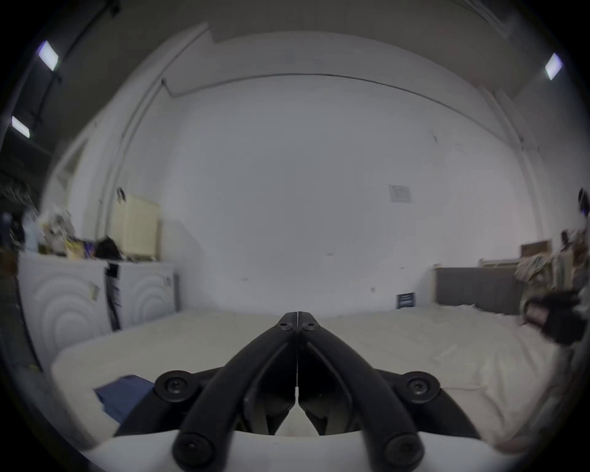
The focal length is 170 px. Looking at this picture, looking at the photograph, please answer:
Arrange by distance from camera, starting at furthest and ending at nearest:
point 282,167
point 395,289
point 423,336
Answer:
point 282,167
point 395,289
point 423,336

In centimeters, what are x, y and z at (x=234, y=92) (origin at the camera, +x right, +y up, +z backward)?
(-75.3, 178.3, -160.3)

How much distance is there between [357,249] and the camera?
1.288 metres

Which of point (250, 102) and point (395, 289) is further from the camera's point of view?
point (250, 102)

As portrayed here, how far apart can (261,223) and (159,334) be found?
1027 mm

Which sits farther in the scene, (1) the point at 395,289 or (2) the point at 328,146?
(2) the point at 328,146

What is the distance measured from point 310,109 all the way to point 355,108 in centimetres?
50.8

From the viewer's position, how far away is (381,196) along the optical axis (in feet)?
4.433

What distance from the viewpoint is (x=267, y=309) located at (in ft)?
4.063

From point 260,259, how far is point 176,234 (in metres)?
0.843

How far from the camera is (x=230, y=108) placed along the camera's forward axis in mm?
1555

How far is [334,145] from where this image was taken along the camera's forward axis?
1.436 metres

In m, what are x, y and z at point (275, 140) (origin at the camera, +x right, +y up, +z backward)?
(-0.184, 0.891, -1.458)

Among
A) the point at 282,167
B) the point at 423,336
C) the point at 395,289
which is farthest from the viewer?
the point at 282,167

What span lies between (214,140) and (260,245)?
3.909 feet

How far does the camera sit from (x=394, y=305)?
1200mm

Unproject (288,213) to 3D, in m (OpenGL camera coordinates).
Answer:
(-0.057, 0.178, -1.348)

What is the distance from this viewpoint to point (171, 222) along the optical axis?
1.379 m

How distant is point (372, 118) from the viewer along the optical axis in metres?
1.491

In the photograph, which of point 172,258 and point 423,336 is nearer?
point 423,336

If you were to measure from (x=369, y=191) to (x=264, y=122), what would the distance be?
1.218m

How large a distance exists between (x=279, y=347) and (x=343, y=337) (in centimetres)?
87.4

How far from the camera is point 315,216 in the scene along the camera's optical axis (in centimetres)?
133.9
